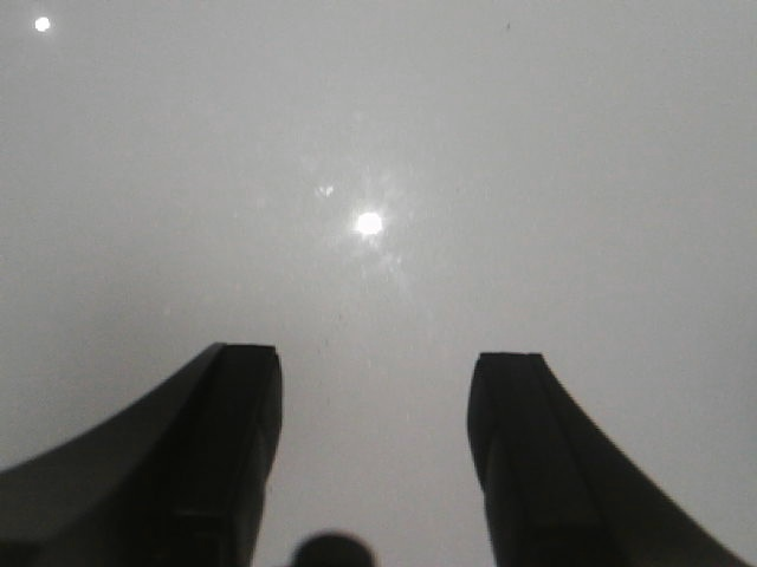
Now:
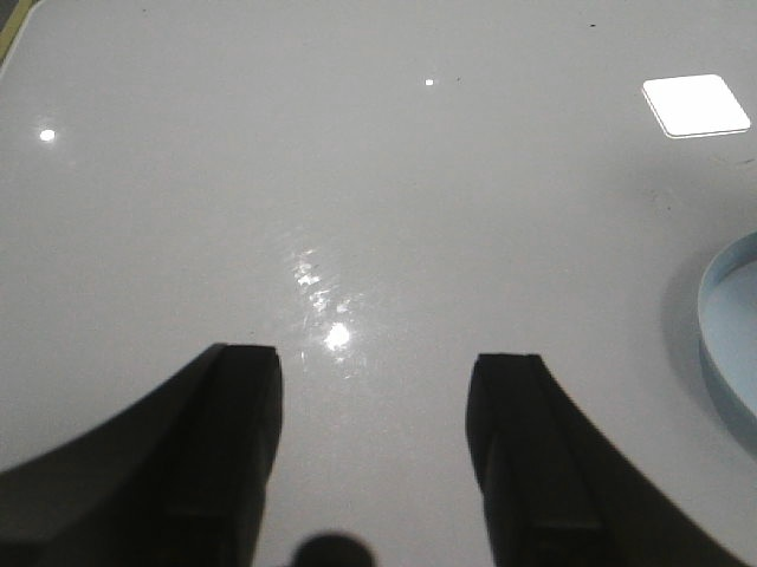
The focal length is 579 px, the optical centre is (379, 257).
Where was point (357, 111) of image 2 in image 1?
[375, 77]
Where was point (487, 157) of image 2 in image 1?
[550, 141]
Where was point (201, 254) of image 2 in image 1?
[197, 304]
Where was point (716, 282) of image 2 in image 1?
out of view
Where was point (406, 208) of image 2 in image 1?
[446, 226]
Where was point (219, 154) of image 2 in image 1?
[205, 153]
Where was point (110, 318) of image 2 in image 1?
[98, 399]
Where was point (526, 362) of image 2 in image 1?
on the gripper
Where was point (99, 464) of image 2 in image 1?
on the gripper
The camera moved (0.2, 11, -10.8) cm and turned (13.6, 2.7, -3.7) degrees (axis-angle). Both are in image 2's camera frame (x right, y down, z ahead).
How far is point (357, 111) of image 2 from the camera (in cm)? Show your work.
Match in image 1: (375, 77)
Lens distortion: small
Without the rotation = (375, 77) rotated by (-13.6, -2.7, 3.7) degrees = (355, 219)
Parallax in y = 219 - 111 = 108 px
Pixels from centre = 219 - 257 = -38 px
Depth = (focal length · move down - pixels from centre · move ahead) / parallax = (579 · 11 - (-38) · (-10.8)) / 108 = (6369 - 410.4) / 108 = 5958.6 / 108 = 55.2 cm
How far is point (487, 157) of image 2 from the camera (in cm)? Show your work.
Match in image 1: (550, 141)
Lens distortion: small
Without the rotation = (550, 141) rotated by (-13.6, -2.7, 3.7) degrees = (521, 290)
Parallax in y = 290 - 157 = 133 px
Pixels from centre = 290 - 257 = 33 px
Depth = (focal length · move down - pixels from centre · move ahead) / parallax = (579 · 11 - 33 · (-10.8)) / 133 = (6369 - (-356.4)) / 133 = 6725.4 / 133 = 50.6 cm
